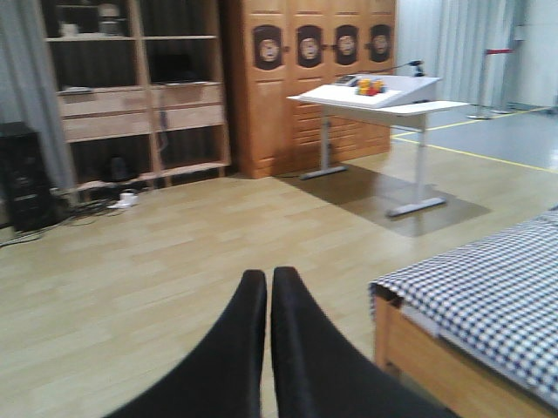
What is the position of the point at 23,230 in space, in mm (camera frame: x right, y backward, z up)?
(-1473, -2589, -230)

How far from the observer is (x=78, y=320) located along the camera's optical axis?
5.713ft

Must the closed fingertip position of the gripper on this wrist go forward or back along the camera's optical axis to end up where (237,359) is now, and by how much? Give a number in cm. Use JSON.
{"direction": "back", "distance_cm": 4.1}

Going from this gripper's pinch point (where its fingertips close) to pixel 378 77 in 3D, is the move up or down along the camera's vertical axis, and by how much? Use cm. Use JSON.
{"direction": "up", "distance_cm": 87.8}

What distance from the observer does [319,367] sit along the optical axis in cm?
7.2

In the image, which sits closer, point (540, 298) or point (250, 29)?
point (540, 298)

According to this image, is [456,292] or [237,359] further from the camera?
[456,292]

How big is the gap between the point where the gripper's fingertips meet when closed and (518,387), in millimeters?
952

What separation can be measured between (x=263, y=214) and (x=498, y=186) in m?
1.824

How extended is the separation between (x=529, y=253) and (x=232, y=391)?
1298 millimetres

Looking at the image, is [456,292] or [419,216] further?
[419,216]

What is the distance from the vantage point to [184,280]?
1.975m

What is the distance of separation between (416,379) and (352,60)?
3.099 meters

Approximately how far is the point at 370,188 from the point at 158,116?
165.8 centimetres

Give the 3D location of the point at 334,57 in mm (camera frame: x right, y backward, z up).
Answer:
(502, -3398, 1053)

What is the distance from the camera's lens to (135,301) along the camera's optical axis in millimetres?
1846

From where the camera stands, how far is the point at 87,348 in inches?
61.89

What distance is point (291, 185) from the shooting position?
11.256 feet

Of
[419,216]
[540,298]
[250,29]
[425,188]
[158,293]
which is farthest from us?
[425,188]

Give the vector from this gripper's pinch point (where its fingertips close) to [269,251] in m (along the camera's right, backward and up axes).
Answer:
(-0.003, -2.116, -0.280)

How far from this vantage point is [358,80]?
3.215 m

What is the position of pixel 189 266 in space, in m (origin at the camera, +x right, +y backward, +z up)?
(-0.393, -2.102, -0.368)

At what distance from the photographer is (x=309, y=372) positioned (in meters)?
0.070

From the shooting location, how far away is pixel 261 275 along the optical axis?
120 mm

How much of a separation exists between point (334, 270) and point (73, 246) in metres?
1.421

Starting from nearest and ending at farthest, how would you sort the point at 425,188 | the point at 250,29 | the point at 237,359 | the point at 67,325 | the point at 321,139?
the point at 237,359
the point at 67,325
the point at 250,29
the point at 425,188
the point at 321,139

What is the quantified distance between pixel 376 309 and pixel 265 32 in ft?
7.846
